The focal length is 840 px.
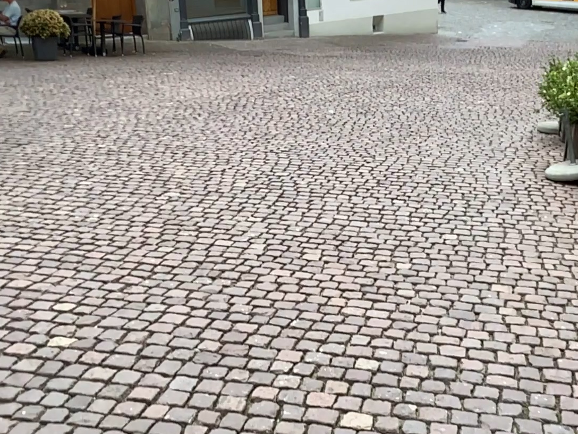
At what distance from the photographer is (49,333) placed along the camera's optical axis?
3.62m

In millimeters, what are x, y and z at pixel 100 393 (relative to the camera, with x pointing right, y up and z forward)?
(-681, -640, 3098)

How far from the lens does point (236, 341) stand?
3.58 metres

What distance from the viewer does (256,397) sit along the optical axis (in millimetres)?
3092

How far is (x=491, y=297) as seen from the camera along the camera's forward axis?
4.15 m

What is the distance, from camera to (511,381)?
323 centimetres

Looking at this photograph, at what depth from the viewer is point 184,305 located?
399cm

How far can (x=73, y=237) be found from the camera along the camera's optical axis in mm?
5047

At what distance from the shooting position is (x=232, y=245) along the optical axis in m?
4.97

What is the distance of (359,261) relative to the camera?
471 cm
